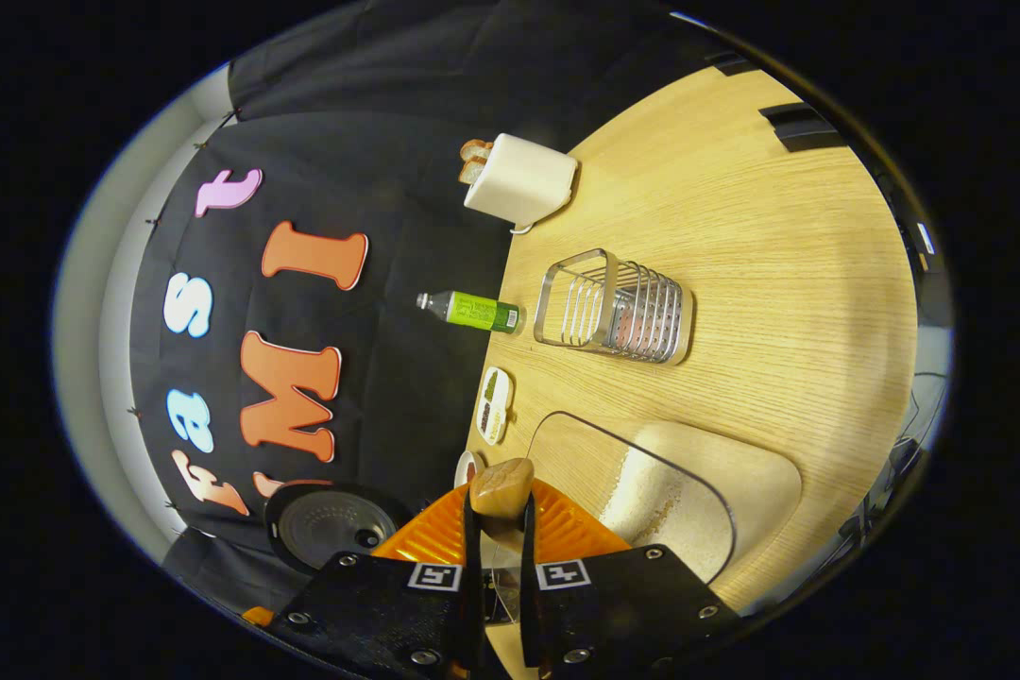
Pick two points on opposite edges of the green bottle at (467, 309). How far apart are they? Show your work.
Actual span ~ 19.1 cm
Edges: (416, 299), (519, 320)
Span in pixels = sqrt((519 - 416)**2 + (320 - 299)**2) = 105 px
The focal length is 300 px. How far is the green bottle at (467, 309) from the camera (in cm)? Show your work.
Depth = focal length * actual span / span in pixels = 300 * 19.1 / 105 = 54.6 cm
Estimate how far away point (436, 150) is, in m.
0.686
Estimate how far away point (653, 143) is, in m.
0.250
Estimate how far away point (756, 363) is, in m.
0.148
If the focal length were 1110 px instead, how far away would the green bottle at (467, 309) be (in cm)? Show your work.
Depth = focal length * actual span / span in pixels = 1110 * 19.1 / 105 = 201.9 cm
